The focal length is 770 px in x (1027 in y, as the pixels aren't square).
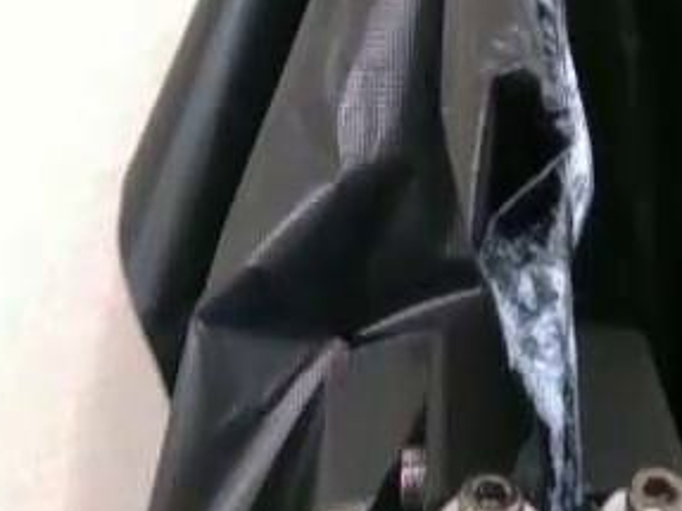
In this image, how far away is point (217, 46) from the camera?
0.187 metres

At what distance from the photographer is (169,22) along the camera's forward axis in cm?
23.8

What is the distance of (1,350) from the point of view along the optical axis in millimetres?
252

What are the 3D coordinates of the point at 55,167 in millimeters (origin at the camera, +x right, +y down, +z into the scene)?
(-82, -19, 242)

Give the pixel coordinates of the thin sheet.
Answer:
(523, 203)

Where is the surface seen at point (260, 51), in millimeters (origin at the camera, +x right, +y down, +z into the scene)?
(-18, -36, 188)

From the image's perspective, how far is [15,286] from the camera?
24.8cm

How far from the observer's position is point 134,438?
0.268 m

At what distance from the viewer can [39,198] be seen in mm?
243

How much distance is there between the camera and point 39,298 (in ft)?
0.820

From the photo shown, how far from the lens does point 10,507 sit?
0.265 m
